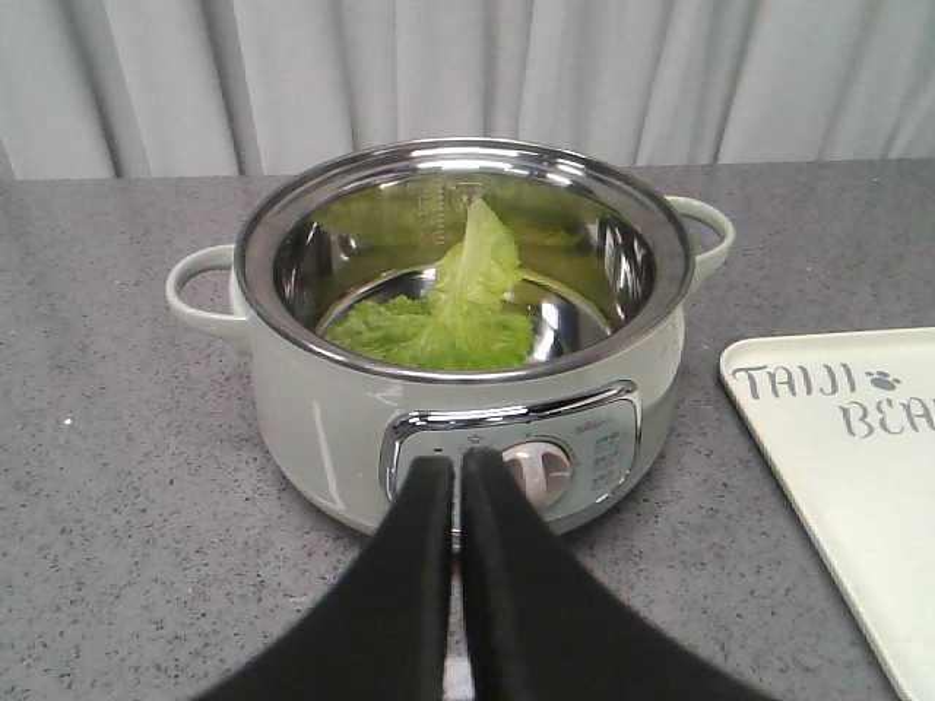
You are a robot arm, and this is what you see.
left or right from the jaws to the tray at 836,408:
Right.
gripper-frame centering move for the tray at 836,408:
Right: 24.8 centimetres; down: 14.6 centimetres.
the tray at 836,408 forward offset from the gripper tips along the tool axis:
29.8 centimetres.
